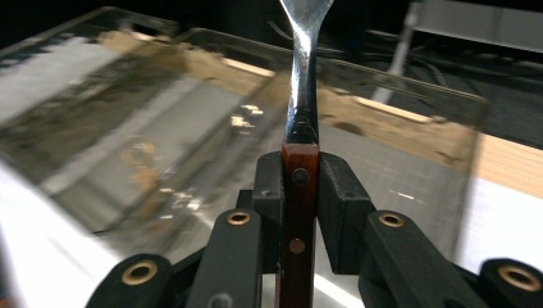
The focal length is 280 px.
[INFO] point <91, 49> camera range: 17.5 inches.
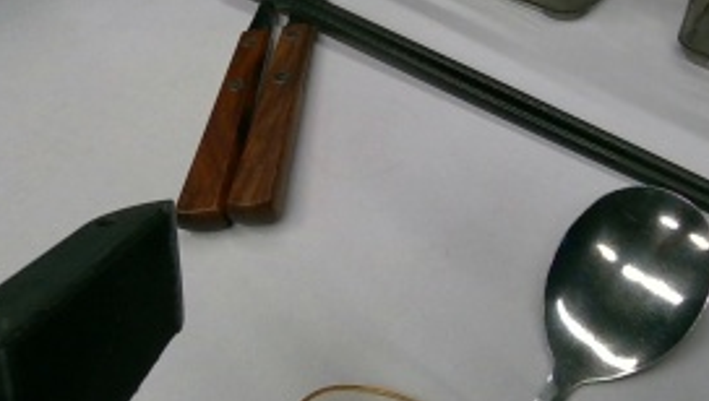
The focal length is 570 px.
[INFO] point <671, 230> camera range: 5.2 inches.
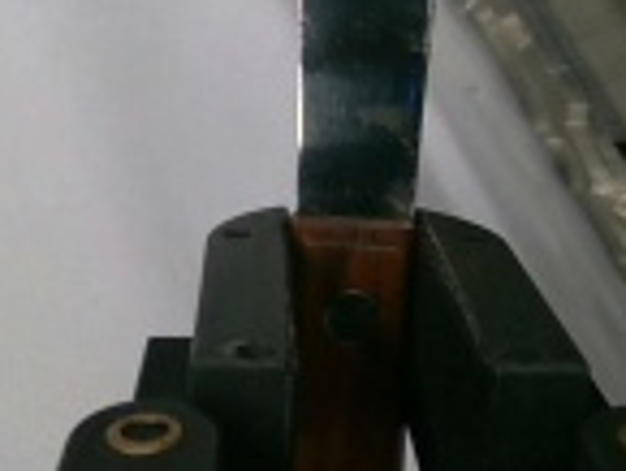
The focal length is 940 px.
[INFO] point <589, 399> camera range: 2.8 inches.
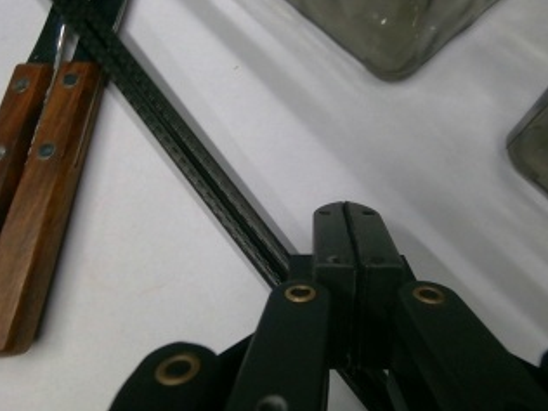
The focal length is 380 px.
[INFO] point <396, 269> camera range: 2.8 inches.
